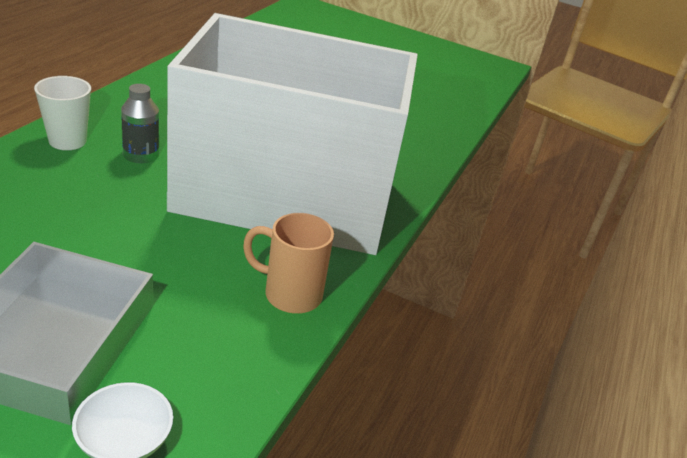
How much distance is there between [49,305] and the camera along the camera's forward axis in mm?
824

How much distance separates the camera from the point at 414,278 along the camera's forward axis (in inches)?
83.32

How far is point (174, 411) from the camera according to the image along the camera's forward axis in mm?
735

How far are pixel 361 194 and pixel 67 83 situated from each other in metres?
0.503

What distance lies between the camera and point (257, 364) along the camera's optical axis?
80.3cm

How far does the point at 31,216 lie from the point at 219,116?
0.292 meters

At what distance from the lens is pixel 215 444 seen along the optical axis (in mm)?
710

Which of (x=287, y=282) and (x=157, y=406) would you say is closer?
(x=157, y=406)

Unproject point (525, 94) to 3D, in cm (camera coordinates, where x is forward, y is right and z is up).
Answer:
(169.9, 43.3, 31.9)

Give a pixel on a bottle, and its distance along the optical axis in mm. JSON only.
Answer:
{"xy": [140, 126], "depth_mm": 1055}

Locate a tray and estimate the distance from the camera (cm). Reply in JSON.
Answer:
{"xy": [64, 327], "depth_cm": 80.0}

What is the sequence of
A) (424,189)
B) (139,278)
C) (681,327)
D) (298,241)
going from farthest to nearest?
(424,189) → (298,241) → (139,278) → (681,327)

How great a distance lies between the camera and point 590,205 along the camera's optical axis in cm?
277.7

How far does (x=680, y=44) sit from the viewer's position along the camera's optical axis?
2384 millimetres

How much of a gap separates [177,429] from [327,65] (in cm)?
57.0

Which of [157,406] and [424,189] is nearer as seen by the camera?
[157,406]

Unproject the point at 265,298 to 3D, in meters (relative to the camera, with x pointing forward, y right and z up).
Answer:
(0.892, -0.097, -0.086)

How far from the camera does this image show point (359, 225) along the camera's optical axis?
971mm

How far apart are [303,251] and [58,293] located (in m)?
0.295
